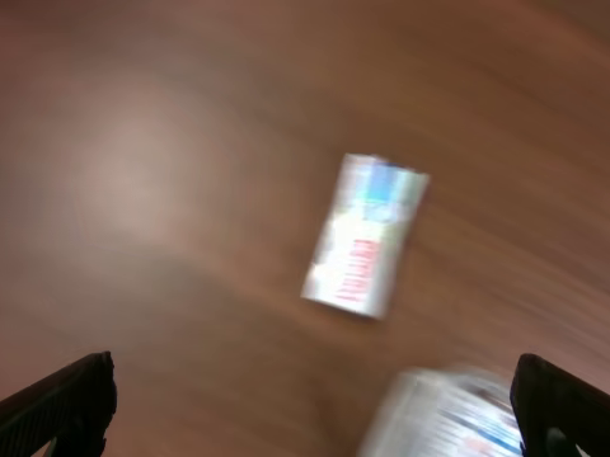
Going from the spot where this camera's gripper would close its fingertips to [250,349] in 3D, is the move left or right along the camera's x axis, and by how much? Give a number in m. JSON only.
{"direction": "left", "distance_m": 0.043}

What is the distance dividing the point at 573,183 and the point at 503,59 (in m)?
0.135

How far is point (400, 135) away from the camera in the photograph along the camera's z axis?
364mm

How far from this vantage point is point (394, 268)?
13.40 inches

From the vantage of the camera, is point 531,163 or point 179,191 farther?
point 531,163

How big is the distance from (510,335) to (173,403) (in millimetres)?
273

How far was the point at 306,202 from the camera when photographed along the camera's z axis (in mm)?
345

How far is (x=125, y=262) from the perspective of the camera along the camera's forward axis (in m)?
0.322

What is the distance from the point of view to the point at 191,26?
0.366m

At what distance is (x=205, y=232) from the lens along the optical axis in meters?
0.332

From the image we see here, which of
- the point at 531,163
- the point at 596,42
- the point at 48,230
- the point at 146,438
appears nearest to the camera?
the point at 146,438

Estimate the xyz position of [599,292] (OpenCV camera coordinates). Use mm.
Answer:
(259, 56, 353)

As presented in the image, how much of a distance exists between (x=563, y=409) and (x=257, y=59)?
356 millimetres

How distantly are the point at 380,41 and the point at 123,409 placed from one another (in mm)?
376

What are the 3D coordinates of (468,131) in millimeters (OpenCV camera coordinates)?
(149, -88, 371)

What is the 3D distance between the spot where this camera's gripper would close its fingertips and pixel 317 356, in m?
0.236

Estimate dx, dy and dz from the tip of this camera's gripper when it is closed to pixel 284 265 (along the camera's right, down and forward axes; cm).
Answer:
(-1.8, -0.4, 23.7)

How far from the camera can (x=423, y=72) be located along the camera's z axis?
14.89 inches

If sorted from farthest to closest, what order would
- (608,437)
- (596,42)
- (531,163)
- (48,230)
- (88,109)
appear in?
(596,42), (531,163), (88,109), (48,230), (608,437)

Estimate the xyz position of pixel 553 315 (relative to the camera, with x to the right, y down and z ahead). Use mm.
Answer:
(212, 74, 345)

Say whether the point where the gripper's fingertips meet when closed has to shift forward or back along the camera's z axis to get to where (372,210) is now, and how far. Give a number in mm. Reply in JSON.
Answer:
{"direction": "forward", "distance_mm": 223}

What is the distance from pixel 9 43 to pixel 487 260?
44.3 cm

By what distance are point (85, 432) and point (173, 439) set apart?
24.8 cm

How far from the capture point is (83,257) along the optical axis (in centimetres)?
32.0

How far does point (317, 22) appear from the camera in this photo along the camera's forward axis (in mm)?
379

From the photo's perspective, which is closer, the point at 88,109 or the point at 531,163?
the point at 88,109

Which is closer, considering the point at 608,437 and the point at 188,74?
the point at 608,437
